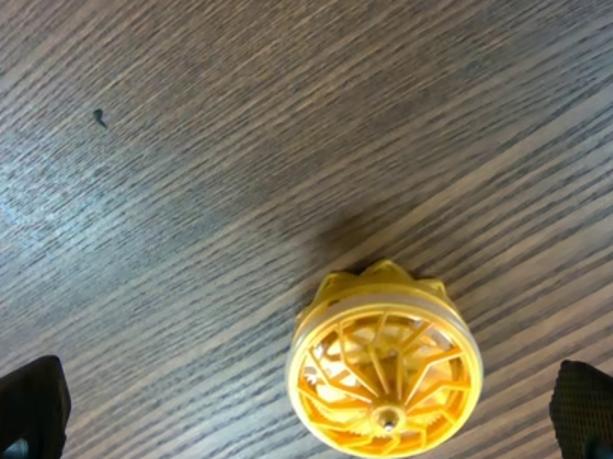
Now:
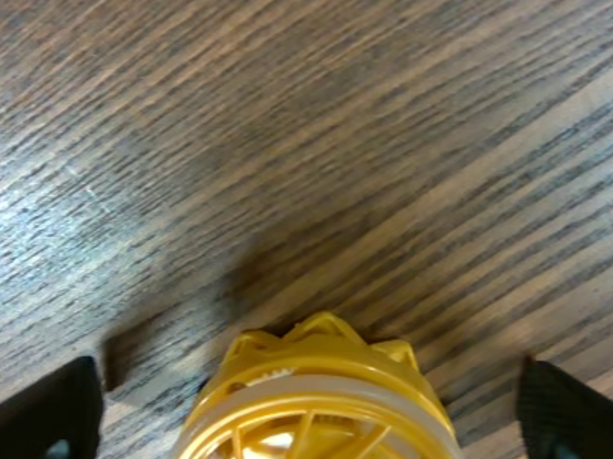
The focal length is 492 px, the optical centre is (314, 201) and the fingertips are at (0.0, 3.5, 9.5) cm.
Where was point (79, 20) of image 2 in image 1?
[237, 69]
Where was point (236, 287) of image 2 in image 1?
[327, 242]
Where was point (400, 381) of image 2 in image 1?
[437, 299]
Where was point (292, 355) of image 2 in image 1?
[367, 283]
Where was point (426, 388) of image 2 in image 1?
[453, 306]
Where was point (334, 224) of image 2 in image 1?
[394, 201]
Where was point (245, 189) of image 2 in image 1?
[337, 178]
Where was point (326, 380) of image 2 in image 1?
[391, 296]
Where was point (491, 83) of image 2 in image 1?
[500, 113]
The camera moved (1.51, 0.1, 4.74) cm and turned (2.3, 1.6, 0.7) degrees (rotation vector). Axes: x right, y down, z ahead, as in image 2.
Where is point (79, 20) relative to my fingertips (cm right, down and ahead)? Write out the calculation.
In image 1: (237, 69)
Lens distortion: small
Corrected for the turn = (237, 69) rotated by (-2.3, -1.6, -0.7) degrees = (222, 90)
Parallax in x = 222 - 79 = 143 px
Pixels from centre = 222 - 314 = -92 px
Depth = (focal length * move right - pixels from centre * move ahead) / parallax = (492 * 1.51 - (-92) * 4.74) / 143 = (742.92 - (-436.08)) / 143 = 1179 / 143 = 8.2 cm
Right of the camera = (x - centre x) * depth / focal length = (79 - 314) * 8.2 / 492 = -3.9 cm
Down from the camera = (y - centre y) * depth / focal length = (20 - 201) * 8.2 / 492 = -3.0 cm
Offset = (right, down, depth) - fingertips = (-3.9, -3.0, 8.2) - (0.0, 3.5, 9.5) = (-3.9, -6.5, -1.3) cm
Is that point where the fingertips would close? no
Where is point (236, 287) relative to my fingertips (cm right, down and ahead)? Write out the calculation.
In image 1: (327, 242)
Lens distortion: small
Corrected for the turn = (327, 242) rotated by (-2.3, -1.6, -0.7) degrees = (314, 262)
Parallax in x = 314 - 236 = 78 px
Pixels from centre = 314 - 314 = 0 px
Depth = (focal length * move right - pixels from centre * move ahead) / parallax = (492 * 1.51 - 0 * 4.74) / 78 = (742.92 - 0) / 78 = 742.92 / 78 = 9.5 cm
Right of the camera = (x - centre x) * depth / focal length = (236 - 314) * 9.5 / 492 = -1.5 cm
Down from the camera = (y - centre y) * depth / focal length = (287 - 201) * 9.5 / 492 = 1.7 cm
Offset = (right, down, depth) - fingertips = (-1.5, 1.7, 9.5) - (0.0, 3.5, 9.5) = (-1.5, -1.8, 0.0) cm
Is that point where the fingertips would close? maybe
